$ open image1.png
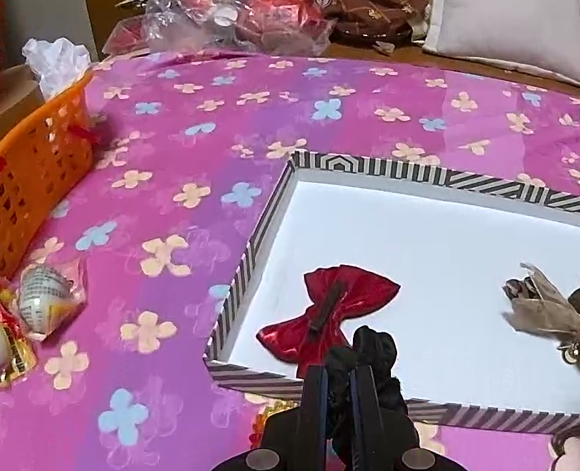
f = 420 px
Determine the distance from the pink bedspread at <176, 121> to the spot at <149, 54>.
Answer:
about 0.322 m
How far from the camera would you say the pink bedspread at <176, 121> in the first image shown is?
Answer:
about 0.535 m
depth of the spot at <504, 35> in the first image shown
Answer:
about 0.751 m
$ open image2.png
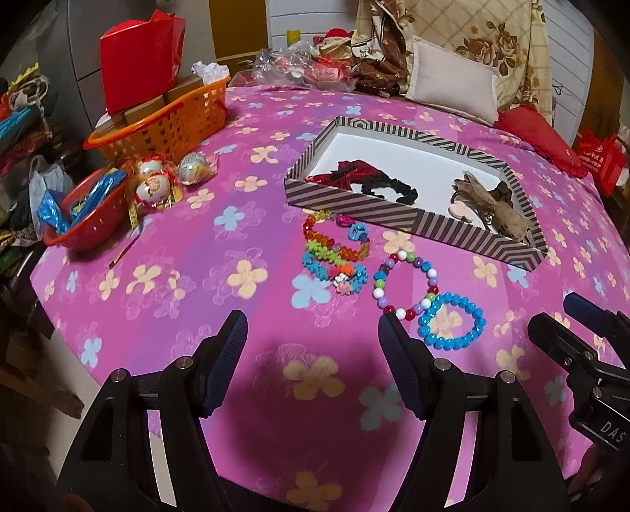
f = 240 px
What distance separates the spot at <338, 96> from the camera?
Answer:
about 0.612 m
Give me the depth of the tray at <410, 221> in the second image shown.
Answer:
about 0.237 m
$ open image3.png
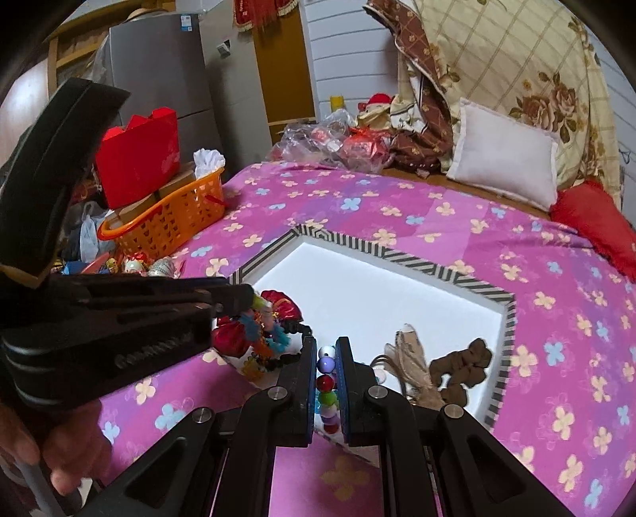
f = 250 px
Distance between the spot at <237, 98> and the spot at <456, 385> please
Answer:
about 1.717 m
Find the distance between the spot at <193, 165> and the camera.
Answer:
about 0.485 m
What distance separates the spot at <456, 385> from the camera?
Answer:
about 0.183 m
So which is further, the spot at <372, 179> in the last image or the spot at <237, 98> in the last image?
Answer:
the spot at <237, 98> in the last image
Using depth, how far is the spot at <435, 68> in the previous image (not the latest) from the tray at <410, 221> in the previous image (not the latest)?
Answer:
about 0.942 m
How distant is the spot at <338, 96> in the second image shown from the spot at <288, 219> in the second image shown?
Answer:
about 0.570 m
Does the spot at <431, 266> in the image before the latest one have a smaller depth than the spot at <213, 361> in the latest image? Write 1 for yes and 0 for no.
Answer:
1
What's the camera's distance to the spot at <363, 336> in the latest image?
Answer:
about 0.259 m
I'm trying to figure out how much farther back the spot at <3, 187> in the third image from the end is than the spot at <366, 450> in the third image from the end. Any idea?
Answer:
about 0.256 m
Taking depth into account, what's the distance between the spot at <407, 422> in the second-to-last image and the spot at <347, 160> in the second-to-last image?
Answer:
about 0.338 m
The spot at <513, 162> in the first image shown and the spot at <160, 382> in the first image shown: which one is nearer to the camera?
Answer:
the spot at <160, 382> in the first image shown
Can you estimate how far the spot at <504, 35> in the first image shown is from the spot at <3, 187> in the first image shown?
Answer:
about 0.924 m
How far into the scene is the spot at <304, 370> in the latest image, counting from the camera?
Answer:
about 0.090 m
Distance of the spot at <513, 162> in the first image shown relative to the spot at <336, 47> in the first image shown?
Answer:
about 0.538 m
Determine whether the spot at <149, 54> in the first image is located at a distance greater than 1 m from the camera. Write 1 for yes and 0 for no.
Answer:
0
